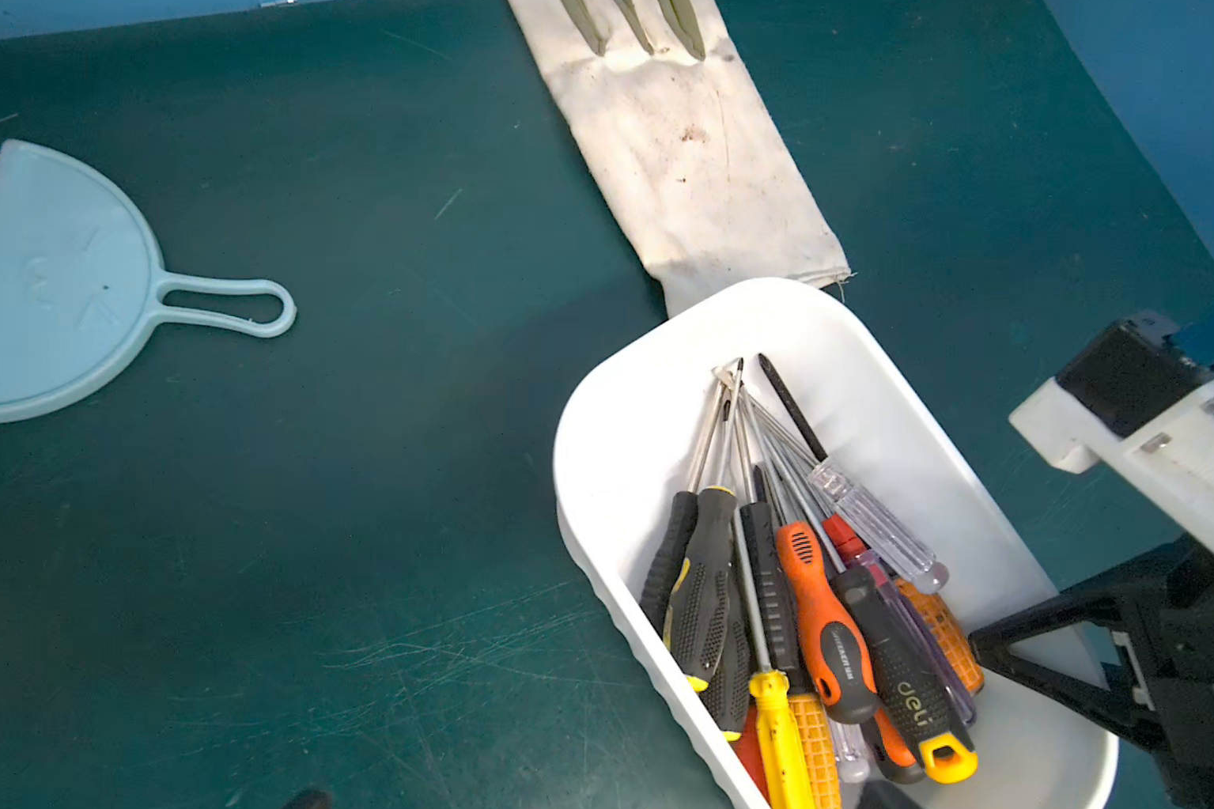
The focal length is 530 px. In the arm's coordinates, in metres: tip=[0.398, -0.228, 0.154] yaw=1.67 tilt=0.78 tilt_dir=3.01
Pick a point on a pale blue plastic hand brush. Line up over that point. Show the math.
Pale blue plastic hand brush: at (50, 291)
Going straight down, the gripper lands at: (523, 696)
Offset right in the image ~ -0.198 m
Offset up in the image ~ 0.148 m
Image right, in the arm's axes = (cos(yaw), sin(yaw)) = (cos(1.67), sin(1.67)) = (-0.099, 0.995)
Image up, in the arm's axes = (-sin(yaw), cos(yaw)) = (-0.995, -0.099)
Move = offset right * image right + offset up * image up = -0.198 * (-0.099, 0.995) + 0.148 * (-0.995, -0.099) = (-0.128, -0.212) m
Goal = tip + move = (0.398, -0.228) + (-0.128, -0.212) = (0.270, -0.440) m
Length of the move = sqrt((-0.128)**2 + (-0.212)**2) = 0.248 m
Lined up to begin with (within 0.02 m)? 0.248 >= 0.02, so no
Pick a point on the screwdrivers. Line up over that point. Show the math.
Screwdrivers: at (822, 636)
Going straight down, the gripper lands at: (523, 696)
Offset right in the image ~ 0.126 m
Offset up in the image ~ 0.023 m
Image right, in the arm's axes = (cos(yaw), sin(yaw)) = (cos(1.67), sin(1.67)) = (-0.099, 0.995)
Image up, in the arm's axes = (-sin(yaw), cos(yaw)) = (-0.995, -0.099)
Move = offset right * image right + offset up * image up = 0.126 * (-0.099, 0.995) + 0.023 * (-0.995, -0.099) = (-0.035, 0.123) m
Goal = tip + move = (0.398, -0.228) + (-0.035, 0.123) = (0.363, -0.105) m
Length of the move = sqrt((-0.035)**2 + 0.123**2) = 0.128 m
Lined up to begin with (within 0.02 m)? 0.128 >= 0.02, so no
